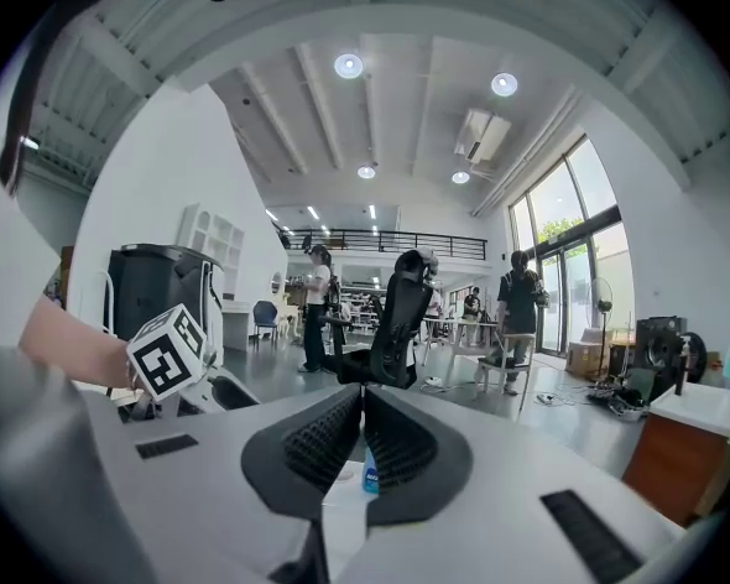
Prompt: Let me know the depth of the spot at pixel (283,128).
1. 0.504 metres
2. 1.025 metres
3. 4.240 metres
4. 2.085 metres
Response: 3

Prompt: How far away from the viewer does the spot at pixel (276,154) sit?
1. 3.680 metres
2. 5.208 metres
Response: 2

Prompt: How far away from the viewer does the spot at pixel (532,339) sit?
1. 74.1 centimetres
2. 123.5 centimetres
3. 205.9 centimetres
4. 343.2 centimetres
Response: 2

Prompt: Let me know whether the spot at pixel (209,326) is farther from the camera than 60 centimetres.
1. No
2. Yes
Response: 2

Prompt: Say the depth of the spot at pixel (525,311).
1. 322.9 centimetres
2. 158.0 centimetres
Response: 2

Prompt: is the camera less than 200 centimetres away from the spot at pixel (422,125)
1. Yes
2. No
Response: 2

